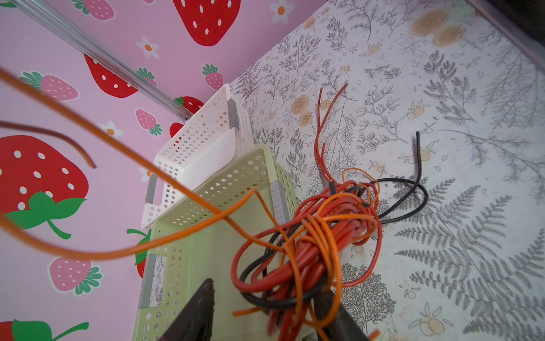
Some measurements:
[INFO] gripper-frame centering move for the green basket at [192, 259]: 14.7cm left, then 23.1cm down.
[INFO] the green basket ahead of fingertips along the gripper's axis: 22.6cm.
